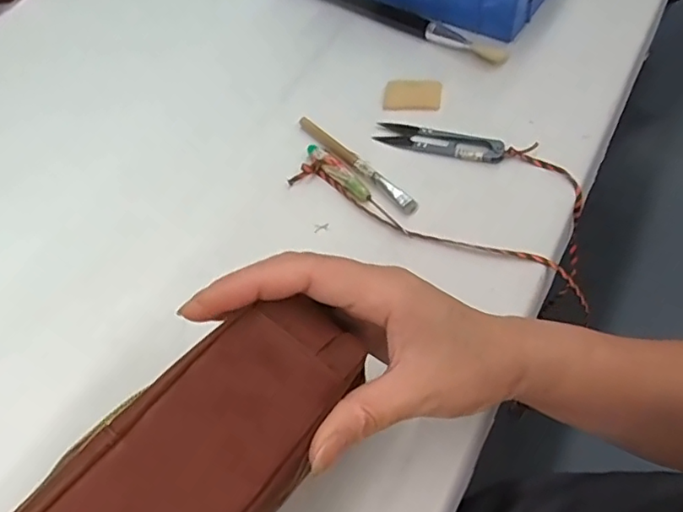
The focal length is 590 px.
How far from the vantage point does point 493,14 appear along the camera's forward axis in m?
0.521

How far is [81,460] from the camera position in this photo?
0.223m

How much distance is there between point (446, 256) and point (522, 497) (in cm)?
30.3

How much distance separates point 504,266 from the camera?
39.0 cm

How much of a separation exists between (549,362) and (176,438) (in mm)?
168

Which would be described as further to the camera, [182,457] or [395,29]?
[395,29]

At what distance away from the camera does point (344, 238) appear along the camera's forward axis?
42.2 centimetres

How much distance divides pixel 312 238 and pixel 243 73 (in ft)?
0.907

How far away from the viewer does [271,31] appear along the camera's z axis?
0.617m

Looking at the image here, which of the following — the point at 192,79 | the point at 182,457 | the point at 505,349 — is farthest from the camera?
the point at 192,79

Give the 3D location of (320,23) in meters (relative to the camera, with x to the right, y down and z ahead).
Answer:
(-0.019, -0.228, 0.589)

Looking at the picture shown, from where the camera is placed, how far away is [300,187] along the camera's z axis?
451 millimetres

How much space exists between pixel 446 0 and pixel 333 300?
398 millimetres

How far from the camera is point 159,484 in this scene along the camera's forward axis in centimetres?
22.2

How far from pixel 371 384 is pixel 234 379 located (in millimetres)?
56

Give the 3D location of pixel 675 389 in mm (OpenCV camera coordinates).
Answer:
(176, 70, 292)

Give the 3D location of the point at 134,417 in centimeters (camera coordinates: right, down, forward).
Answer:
(-7.8, 6.2, 23.3)

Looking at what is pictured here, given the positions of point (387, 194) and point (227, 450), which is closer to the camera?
point (227, 450)

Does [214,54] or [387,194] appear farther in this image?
[214,54]

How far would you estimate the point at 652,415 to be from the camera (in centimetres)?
29.9

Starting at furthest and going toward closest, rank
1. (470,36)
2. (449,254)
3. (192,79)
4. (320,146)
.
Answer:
(192,79) > (470,36) > (320,146) > (449,254)

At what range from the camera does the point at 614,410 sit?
0.299 m

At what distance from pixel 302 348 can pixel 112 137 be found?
18.18 inches
